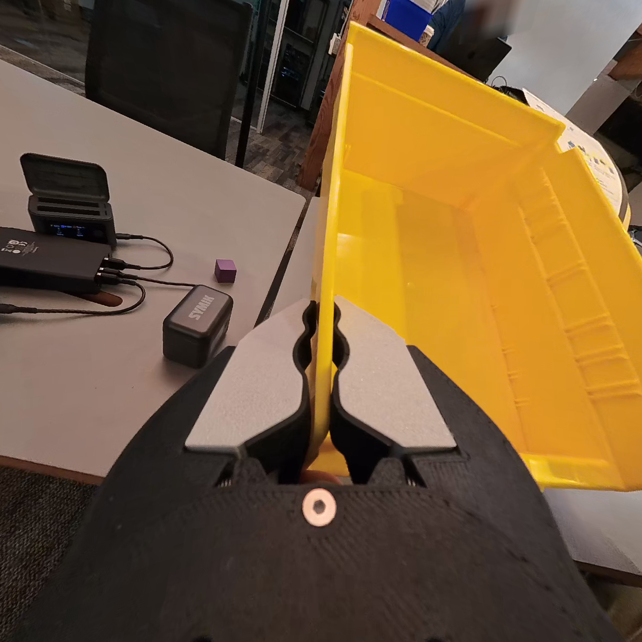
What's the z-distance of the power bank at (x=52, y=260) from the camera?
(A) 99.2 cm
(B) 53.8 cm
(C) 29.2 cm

C

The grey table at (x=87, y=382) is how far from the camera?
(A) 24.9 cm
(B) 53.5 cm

A

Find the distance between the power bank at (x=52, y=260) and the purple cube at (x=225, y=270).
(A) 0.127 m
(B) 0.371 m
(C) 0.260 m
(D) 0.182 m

D

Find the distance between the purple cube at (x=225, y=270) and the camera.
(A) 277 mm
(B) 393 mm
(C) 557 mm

B

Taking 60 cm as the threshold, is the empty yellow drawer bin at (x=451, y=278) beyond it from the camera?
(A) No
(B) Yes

A

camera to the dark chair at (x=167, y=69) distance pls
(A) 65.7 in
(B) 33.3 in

B

